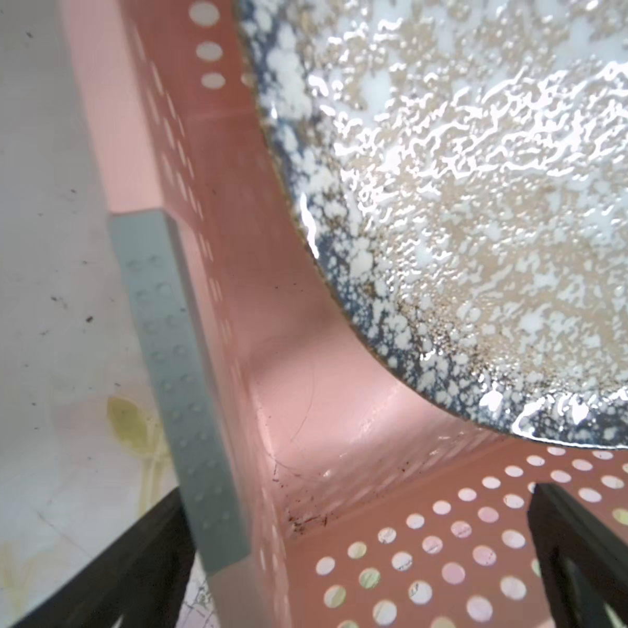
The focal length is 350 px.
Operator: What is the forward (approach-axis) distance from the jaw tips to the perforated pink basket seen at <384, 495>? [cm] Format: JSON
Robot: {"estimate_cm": 5.8}
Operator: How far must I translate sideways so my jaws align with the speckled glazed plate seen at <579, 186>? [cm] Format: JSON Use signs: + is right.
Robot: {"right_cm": 7.0}
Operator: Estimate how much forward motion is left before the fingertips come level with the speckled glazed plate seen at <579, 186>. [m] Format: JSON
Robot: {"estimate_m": 0.058}
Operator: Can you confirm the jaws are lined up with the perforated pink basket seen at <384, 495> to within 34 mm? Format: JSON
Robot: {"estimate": false}
